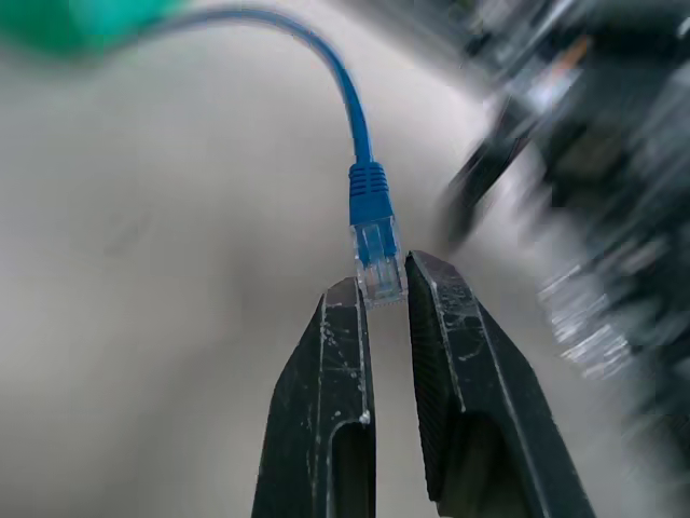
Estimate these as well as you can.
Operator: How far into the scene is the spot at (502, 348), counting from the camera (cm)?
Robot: 6.5cm.
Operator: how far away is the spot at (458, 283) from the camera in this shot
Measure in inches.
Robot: 3.1in.
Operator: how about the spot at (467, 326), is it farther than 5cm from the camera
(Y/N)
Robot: Y.
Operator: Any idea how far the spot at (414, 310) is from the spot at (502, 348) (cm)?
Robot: 2.2cm.
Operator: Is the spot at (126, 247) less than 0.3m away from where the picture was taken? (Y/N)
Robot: Y.
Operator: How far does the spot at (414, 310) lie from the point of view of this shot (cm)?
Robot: 8.4cm.
